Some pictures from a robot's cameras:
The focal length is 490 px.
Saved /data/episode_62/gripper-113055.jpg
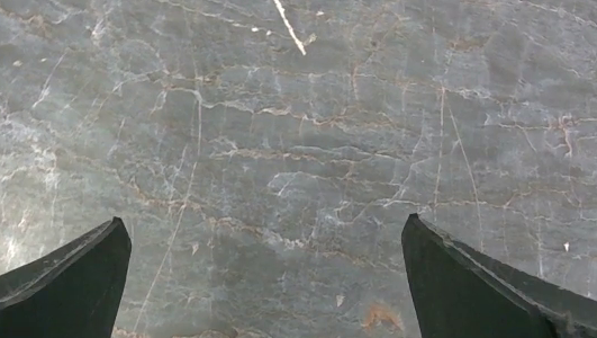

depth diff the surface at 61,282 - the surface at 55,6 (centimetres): -13
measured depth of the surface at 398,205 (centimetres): 24
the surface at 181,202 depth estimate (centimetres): 23
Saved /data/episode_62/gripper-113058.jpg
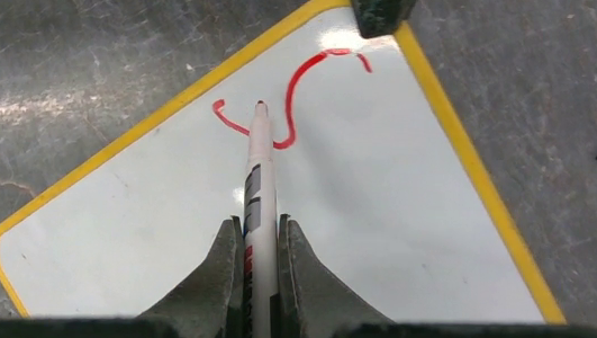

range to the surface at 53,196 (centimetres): 25
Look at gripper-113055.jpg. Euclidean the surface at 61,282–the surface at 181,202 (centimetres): 13
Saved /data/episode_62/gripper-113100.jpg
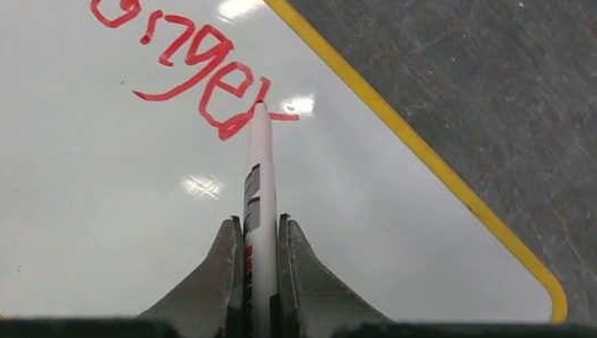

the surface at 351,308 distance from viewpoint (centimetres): 8
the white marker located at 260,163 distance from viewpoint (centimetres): 15
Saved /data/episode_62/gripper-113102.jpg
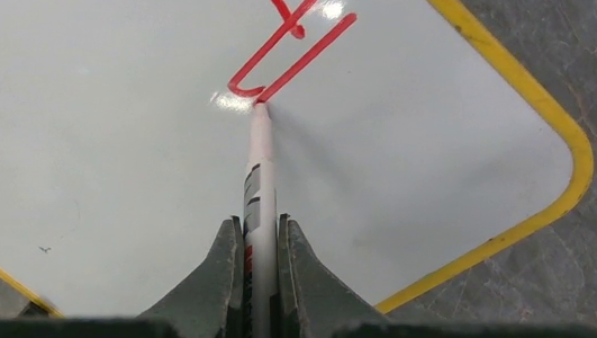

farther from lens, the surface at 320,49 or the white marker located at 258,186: surface at 320,49
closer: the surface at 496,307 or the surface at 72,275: surface at 72,275
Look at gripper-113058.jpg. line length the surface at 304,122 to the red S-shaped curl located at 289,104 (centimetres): 1
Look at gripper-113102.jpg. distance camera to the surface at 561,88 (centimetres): 41
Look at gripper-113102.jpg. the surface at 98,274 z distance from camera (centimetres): 26
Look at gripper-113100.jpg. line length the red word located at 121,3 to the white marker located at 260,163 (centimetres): 11
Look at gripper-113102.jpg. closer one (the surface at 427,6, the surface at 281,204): surface at 427,6
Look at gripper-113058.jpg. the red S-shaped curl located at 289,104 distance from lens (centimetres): 19
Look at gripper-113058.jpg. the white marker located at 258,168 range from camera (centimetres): 15
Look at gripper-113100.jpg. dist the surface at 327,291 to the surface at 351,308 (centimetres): 1
